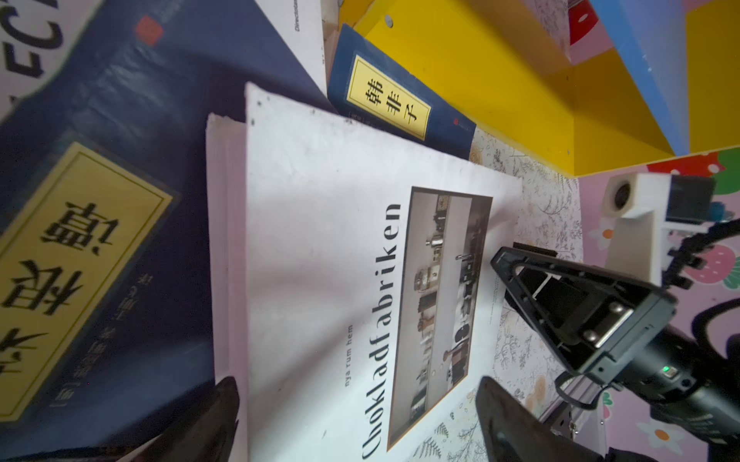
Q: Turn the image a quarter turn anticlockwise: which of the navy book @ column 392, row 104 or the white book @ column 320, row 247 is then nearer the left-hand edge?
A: the navy book
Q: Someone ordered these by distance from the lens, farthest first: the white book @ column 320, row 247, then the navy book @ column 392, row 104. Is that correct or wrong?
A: wrong
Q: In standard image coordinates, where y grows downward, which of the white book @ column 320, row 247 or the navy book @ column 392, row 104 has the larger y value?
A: the white book
